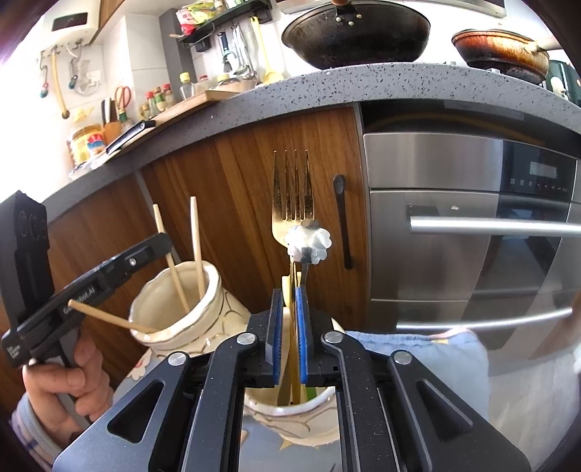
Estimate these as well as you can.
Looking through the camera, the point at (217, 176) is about 36 centimetres away.
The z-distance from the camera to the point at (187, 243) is 50 centimetres.
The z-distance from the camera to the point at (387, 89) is 18 centimetres.
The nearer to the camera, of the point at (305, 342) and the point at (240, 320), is the point at (305, 342).
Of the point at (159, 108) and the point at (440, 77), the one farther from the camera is the point at (159, 108).
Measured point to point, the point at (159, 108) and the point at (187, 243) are 57 centimetres apart.
